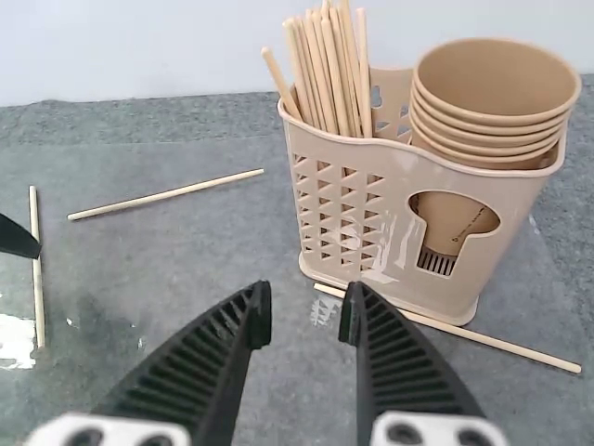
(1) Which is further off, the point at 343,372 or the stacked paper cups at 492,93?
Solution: point at 343,372
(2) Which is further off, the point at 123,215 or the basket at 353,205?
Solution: point at 123,215
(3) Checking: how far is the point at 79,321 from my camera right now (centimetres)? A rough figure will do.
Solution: 33
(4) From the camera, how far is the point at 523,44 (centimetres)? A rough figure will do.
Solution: 21
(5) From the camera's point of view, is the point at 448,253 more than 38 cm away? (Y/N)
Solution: N
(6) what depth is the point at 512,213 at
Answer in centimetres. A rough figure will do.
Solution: 21
